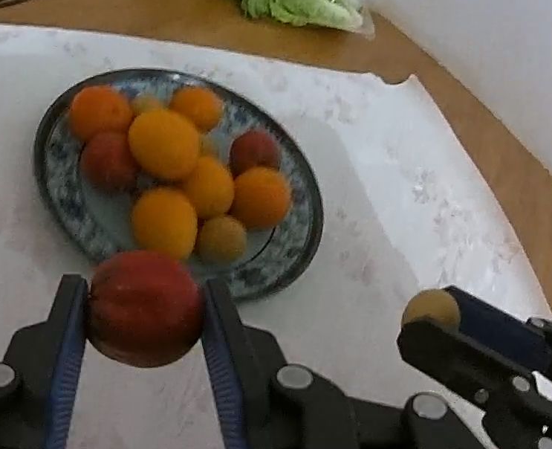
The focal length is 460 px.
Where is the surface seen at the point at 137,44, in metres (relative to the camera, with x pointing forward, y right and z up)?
(0.342, -0.109, 0.148)

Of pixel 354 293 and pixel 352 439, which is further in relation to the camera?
pixel 354 293

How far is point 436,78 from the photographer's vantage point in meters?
0.609

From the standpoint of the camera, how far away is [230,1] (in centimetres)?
46.7

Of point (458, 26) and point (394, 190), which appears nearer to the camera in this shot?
point (394, 190)

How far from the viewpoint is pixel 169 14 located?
0.397 meters

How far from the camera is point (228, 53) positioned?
391 mm

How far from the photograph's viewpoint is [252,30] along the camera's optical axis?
1.457 feet

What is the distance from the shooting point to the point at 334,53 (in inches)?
19.43

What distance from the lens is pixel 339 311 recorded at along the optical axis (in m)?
0.274

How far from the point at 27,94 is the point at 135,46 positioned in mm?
113

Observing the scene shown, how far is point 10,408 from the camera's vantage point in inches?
2.67

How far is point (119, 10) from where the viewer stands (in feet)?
1.204

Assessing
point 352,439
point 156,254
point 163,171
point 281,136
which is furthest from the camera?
point 281,136

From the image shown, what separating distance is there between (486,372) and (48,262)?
0.195 meters

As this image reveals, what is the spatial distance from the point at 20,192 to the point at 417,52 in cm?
60.7

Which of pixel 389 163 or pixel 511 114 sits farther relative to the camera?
pixel 511 114

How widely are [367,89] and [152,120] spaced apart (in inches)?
11.82

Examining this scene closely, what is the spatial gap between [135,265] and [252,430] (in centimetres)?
5.2

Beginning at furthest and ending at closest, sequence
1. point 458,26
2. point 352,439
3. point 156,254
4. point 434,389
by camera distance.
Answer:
point 458,26, point 434,389, point 156,254, point 352,439

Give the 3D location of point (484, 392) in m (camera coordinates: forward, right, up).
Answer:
(0.133, 0.072, -0.055)

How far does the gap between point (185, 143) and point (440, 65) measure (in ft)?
1.884

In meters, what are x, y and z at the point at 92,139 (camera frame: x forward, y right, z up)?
(0.222, -0.095, 0.044)
